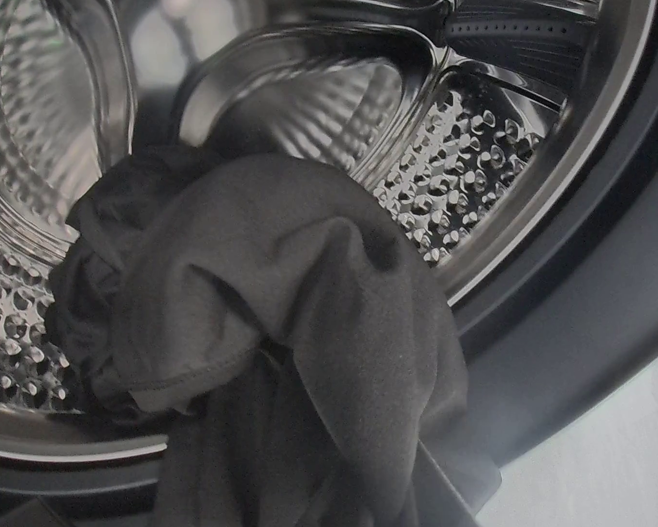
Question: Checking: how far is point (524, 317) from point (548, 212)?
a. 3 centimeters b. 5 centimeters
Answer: b.

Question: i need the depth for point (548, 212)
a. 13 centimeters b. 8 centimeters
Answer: b.

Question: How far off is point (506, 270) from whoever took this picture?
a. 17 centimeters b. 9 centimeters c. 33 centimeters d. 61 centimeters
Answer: b.

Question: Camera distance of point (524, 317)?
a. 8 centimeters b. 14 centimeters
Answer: a.

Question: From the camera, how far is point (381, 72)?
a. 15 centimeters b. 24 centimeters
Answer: b.

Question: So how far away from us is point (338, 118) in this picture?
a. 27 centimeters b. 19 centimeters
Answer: a.

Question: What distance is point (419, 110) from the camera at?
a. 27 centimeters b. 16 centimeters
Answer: a.

